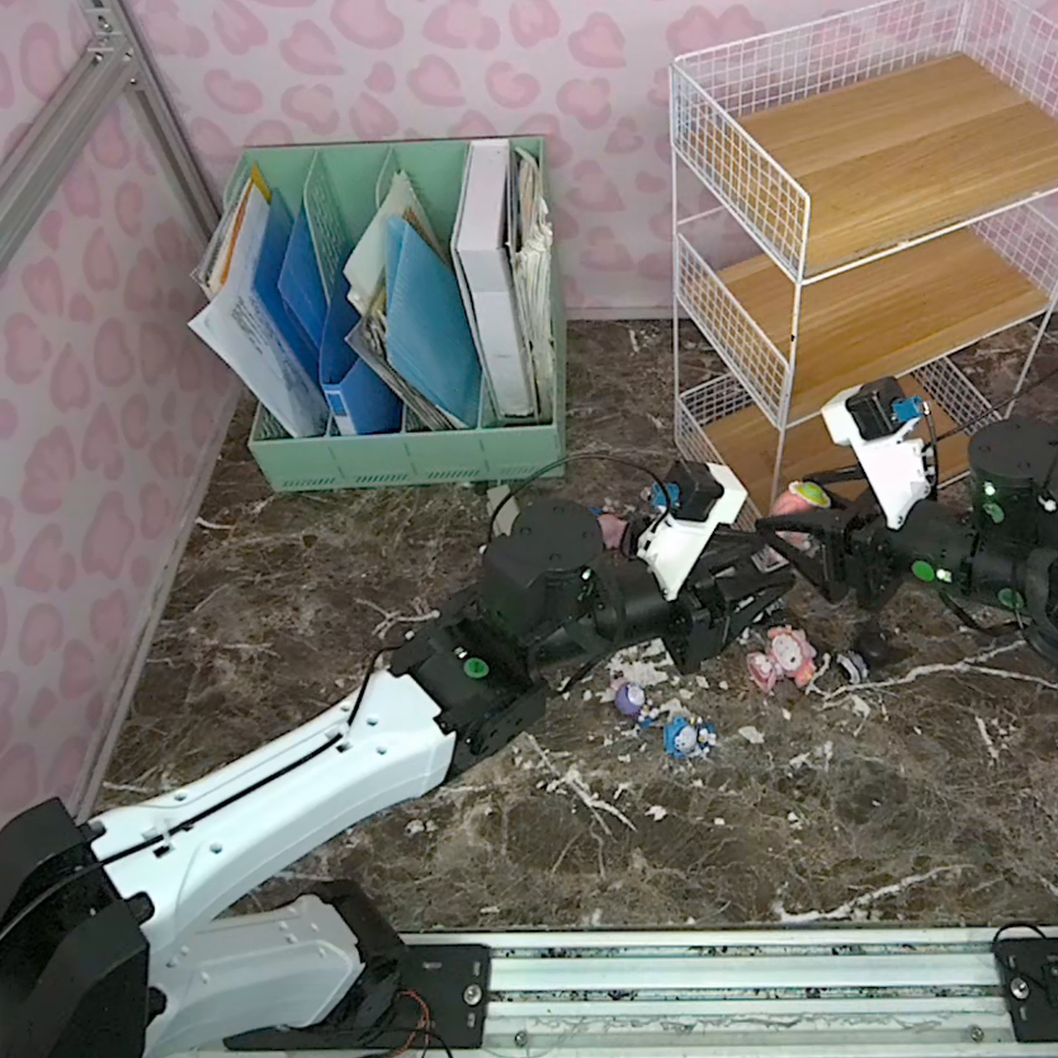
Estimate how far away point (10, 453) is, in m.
0.835
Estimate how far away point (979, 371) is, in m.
1.179
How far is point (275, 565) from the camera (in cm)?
100.9
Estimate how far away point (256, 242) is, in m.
0.988
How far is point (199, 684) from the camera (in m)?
0.925
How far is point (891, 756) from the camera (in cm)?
87.2
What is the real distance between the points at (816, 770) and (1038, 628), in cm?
39.0
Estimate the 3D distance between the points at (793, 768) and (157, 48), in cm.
95.9
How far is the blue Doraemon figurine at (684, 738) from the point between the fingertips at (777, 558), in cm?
24.7
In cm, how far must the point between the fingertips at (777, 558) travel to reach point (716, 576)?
8.2
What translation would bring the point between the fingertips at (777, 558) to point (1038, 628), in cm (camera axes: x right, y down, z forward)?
13.1, 1.2, -16.5
